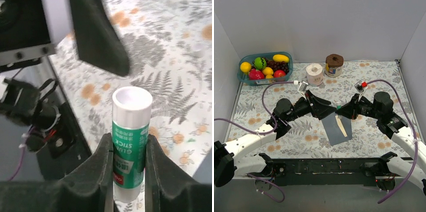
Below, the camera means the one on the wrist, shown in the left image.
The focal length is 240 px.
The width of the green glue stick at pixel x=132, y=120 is 0.7 inches.
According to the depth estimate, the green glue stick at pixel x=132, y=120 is 4.3 inches from the camera.
